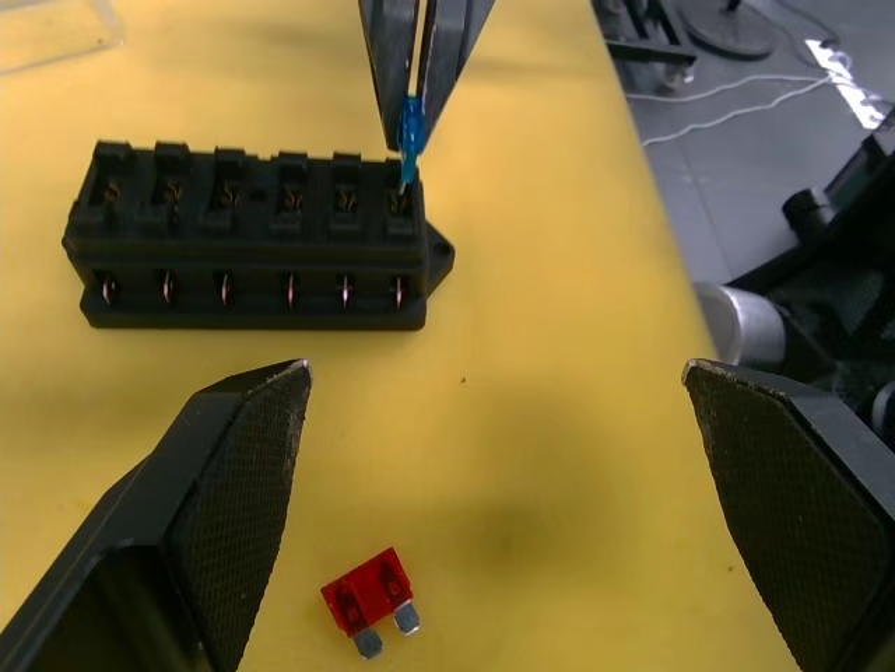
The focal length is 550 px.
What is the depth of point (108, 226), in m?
0.137
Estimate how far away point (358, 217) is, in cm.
14.5
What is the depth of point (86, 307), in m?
0.147
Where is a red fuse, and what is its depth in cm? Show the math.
Location: (371, 604)
Opposite edges: (340, 627), (410, 585)
Size in pixels = √((410 − 340)² + (627 − 585)²) = 82 px
True size ≈ 1.7 cm
Depth = focal length × true size / size in pixels = 550 × 1.7 / 82 = 11.4 cm
